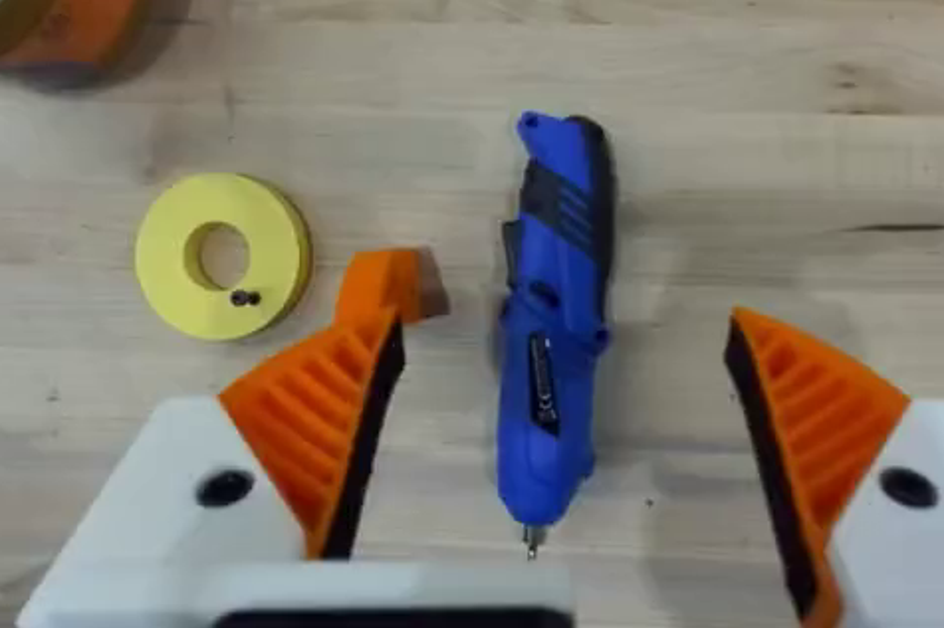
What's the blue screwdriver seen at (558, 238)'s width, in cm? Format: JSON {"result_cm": 5.3}
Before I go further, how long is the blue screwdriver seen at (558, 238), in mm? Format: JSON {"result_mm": 198}
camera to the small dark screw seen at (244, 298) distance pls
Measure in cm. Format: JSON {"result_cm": 36.8}
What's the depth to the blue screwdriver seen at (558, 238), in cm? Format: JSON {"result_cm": 34.8}
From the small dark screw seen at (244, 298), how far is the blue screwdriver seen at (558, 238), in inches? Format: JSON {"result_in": 6.4}
